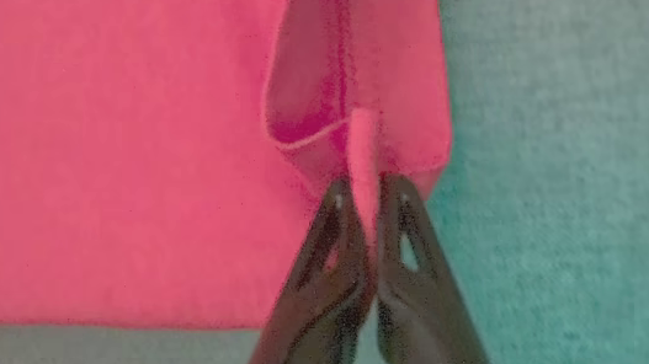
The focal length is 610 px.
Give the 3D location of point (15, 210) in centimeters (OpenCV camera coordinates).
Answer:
(-7.0, 0.6, 14.5)

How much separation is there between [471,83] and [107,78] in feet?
0.262

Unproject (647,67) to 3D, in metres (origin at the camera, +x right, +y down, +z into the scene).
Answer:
(0.058, -0.020, 0.105)

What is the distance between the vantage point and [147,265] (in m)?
0.136

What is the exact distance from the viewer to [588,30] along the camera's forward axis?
0.108m

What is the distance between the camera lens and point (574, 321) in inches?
4.75

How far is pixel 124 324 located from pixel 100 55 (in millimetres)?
59

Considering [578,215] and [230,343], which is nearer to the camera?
[578,215]

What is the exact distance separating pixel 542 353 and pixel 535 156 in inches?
1.51

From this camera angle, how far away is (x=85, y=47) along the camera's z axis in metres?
0.138

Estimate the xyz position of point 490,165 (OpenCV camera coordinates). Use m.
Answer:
(0.033, -0.003, 0.120)

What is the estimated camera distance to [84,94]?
0.139m

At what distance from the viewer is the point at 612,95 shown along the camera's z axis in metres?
0.109

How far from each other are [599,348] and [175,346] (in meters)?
0.090

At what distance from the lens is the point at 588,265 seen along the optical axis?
0.388 feet

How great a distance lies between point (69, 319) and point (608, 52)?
126mm

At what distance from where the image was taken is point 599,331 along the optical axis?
12.0 cm

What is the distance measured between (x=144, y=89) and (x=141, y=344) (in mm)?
59

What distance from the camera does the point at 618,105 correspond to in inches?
4.30
